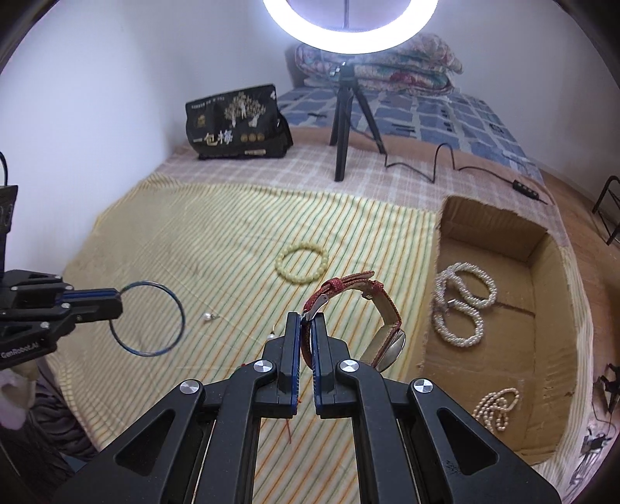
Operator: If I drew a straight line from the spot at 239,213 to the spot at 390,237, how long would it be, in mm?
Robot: 217 mm
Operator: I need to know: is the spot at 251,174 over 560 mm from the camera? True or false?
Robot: false
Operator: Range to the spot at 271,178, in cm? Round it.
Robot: 40 cm
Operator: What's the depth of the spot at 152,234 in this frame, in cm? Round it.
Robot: 34 cm
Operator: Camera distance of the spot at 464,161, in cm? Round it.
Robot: 39 cm
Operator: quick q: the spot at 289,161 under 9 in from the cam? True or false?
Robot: false
